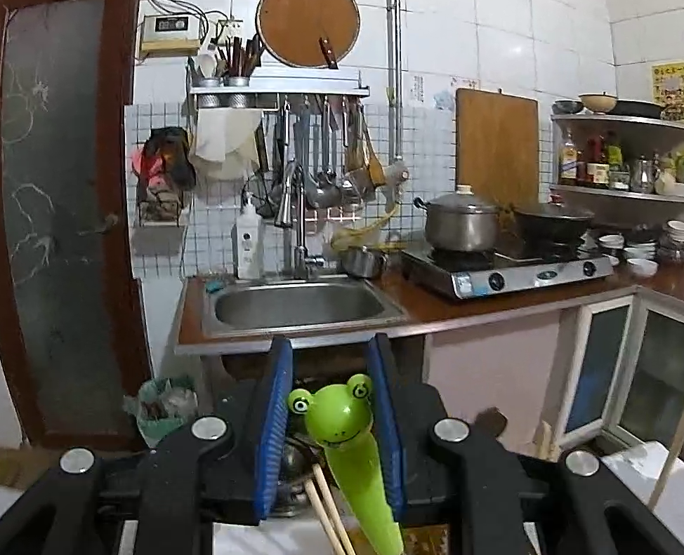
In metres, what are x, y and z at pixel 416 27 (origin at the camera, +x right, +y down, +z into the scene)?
(0.290, -0.943, 1.435)

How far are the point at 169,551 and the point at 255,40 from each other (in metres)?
1.50

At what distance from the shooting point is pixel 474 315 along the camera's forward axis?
1.11m

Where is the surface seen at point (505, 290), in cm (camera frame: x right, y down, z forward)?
(47.3, 4.2, 119.2)

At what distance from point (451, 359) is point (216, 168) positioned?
2.905 ft

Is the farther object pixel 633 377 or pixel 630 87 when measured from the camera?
pixel 630 87

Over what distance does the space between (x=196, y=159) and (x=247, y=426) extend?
1.26 meters

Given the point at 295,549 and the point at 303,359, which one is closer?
the point at 295,549

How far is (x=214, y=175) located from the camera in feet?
4.11

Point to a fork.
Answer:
(364,490)

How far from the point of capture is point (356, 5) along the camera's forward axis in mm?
1338

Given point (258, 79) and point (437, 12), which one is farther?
point (437, 12)

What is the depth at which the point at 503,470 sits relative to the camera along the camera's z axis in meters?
0.07

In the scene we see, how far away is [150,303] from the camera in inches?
55.98

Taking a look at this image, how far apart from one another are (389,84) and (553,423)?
1.37 metres

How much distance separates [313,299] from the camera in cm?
125.3

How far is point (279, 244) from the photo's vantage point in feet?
4.84

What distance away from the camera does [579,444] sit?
145.0 cm
